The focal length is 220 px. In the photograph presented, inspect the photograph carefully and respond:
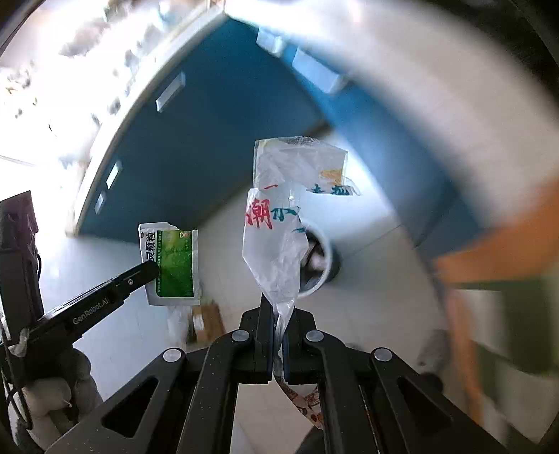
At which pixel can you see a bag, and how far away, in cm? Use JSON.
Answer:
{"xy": [278, 236], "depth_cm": 9.2}

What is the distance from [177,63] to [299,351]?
0.75m

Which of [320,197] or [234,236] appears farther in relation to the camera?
[234,236]

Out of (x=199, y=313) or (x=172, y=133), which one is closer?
(x=172, y=133)

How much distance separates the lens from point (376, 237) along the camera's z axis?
2.689 feet

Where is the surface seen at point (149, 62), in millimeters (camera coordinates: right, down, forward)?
(-427, -548, 499)

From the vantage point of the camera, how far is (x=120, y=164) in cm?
69.2

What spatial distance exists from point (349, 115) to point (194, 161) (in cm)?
66.5

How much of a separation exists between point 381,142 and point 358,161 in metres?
0.56

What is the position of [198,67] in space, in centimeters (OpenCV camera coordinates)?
(-24.8, -49.8, 53.5)

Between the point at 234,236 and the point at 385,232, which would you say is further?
the point at 234,236

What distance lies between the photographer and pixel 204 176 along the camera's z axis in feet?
3.22

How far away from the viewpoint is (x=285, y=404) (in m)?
0.85

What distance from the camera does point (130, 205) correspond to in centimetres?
89.4

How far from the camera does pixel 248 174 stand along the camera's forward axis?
43.32 inches

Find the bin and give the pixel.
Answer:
[325, 265]

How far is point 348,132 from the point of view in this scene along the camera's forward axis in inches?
26.23

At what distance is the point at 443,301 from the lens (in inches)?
24.97

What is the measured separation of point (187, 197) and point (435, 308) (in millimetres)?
1196
